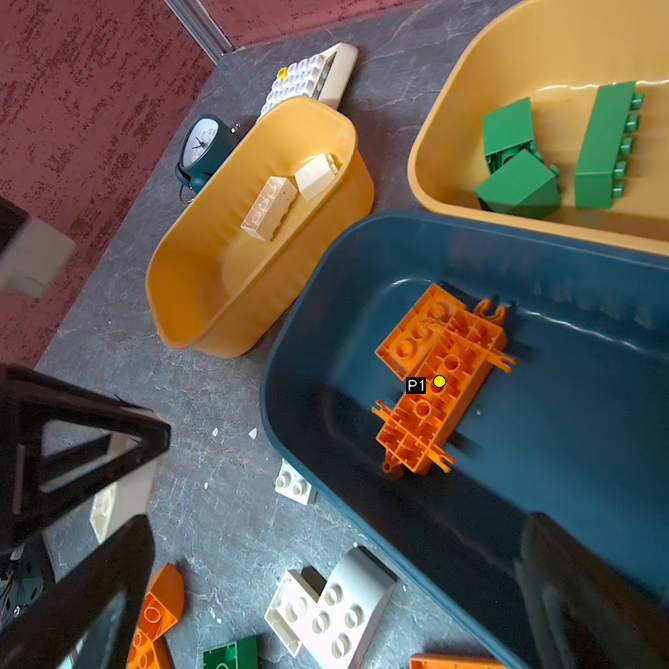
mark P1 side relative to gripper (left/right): right
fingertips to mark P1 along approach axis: 13 centimeters
